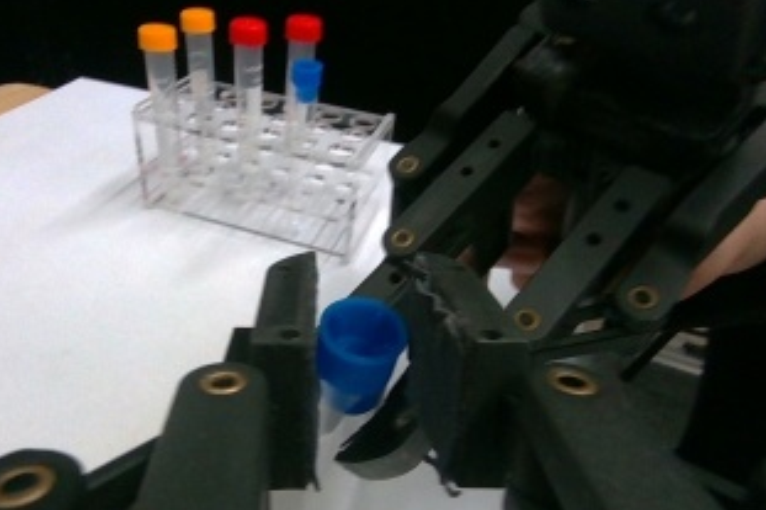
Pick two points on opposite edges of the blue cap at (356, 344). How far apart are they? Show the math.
Real size ~ 2.0 cm
Edges: (333, 392), (378, 301)
Apparent size = sqrt((378 - 333)**2 + (392 - 301)**2) = 102 px
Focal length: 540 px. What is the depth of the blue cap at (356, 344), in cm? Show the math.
Distance = focal length * real size / apparent size = 540 * 2.0 / 102 = 10.6 cm
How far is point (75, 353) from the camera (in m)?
0.271
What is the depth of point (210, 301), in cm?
30.9
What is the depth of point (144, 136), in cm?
46.9
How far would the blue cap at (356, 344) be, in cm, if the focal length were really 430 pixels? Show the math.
Distance = focal length * real size / apparent size = 430 * 2.0 / 102 = 8.4 cm
